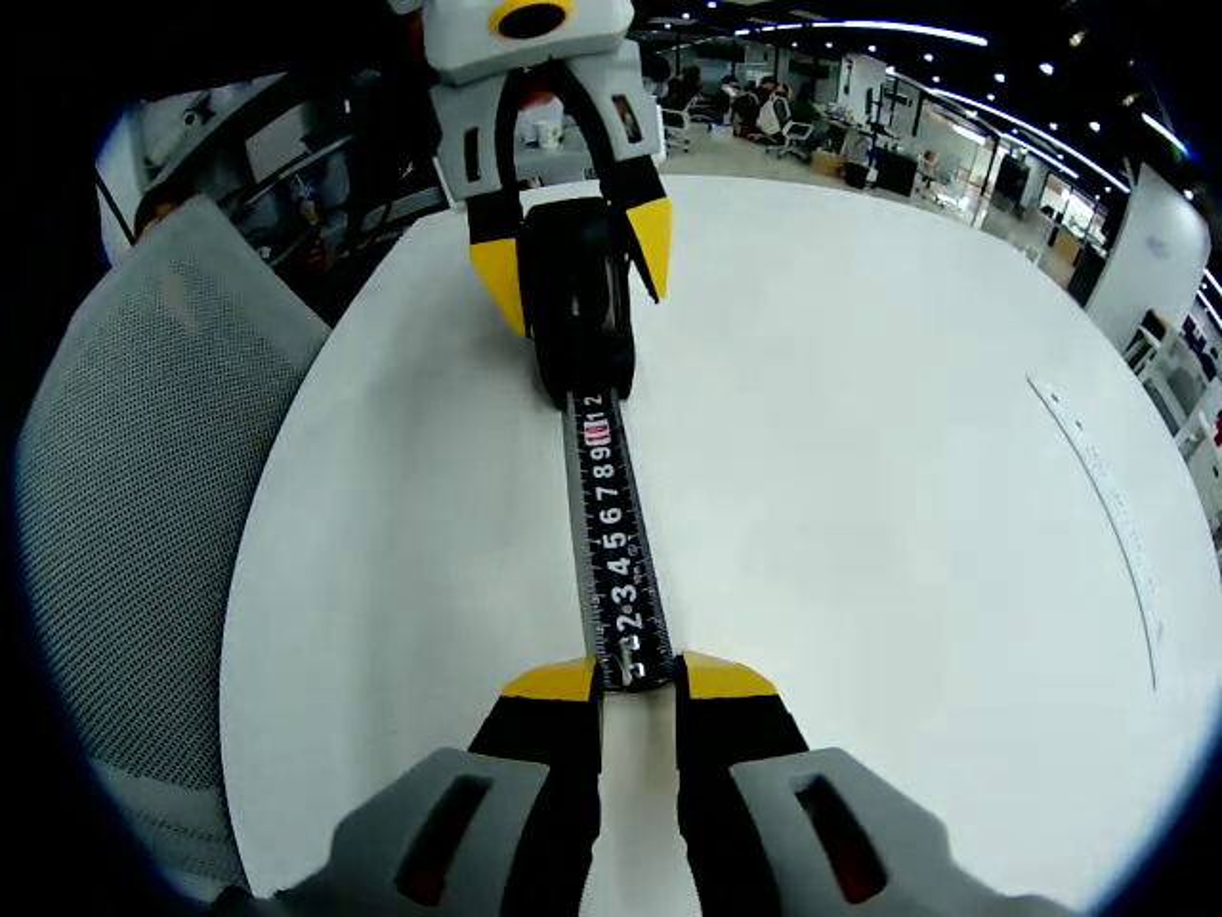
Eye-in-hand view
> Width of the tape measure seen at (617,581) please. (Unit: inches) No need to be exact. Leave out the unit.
1
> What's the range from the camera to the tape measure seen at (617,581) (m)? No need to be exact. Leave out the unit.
0.13
